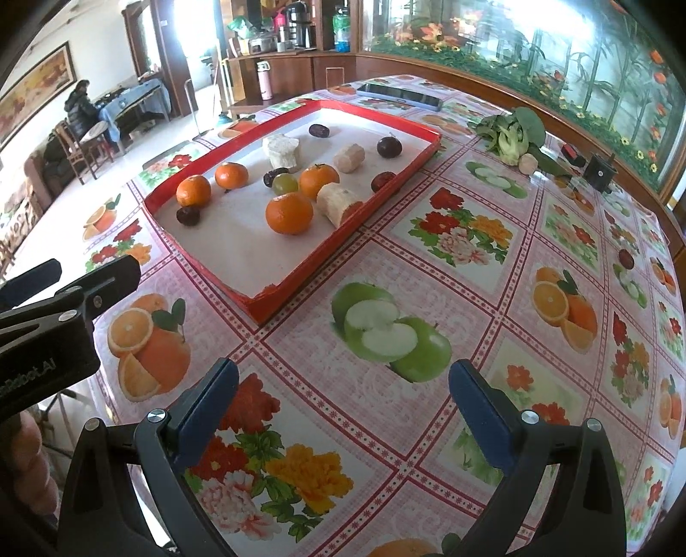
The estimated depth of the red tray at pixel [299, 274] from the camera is 16 cm.
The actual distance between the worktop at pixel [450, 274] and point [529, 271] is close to 9 cm.
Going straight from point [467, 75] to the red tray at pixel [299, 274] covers 132 cm.
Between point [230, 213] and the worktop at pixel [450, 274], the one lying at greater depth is point [230, 213].
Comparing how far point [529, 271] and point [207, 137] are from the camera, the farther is point [207, 137].
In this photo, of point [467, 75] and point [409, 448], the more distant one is point [467, 75].
